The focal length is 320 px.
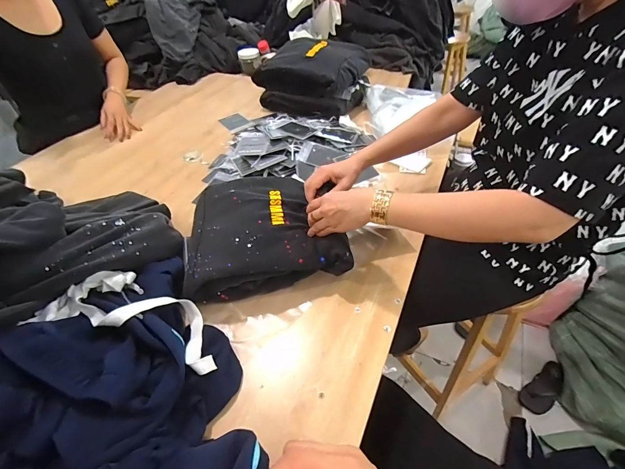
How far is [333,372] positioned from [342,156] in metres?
0.56

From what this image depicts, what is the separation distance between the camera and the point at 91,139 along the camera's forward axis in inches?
39.77

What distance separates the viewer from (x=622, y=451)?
99.0cm

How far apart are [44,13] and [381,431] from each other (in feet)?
4.39

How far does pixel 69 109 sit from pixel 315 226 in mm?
1026

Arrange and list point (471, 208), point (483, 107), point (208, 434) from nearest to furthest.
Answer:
point (471, 208), point (208, 434), point (483, 107)

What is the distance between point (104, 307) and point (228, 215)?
9.50 inches

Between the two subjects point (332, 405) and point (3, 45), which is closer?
point (332, 405)

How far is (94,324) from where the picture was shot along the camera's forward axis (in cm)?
47.0

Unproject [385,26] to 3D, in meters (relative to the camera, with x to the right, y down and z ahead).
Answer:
(0.324, -0.928, 1.409)

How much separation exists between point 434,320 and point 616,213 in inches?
13.39

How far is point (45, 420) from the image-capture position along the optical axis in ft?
1.14

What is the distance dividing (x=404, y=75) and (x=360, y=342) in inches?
50.11

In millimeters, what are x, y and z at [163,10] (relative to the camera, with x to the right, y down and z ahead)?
(-631, -949, 1339)

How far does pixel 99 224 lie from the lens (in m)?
0.54

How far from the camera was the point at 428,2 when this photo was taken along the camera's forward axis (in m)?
1.35

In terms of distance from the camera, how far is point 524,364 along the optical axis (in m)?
1.24

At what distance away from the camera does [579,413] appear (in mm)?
1084

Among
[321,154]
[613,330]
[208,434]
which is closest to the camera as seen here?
[208,434]

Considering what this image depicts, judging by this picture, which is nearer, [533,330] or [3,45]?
[3,45]

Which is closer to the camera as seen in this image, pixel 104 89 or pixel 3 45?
pixel 3 45

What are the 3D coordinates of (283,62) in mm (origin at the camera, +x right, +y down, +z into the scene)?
(-93, -546, 1005)

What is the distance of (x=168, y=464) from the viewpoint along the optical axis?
0.35 metres
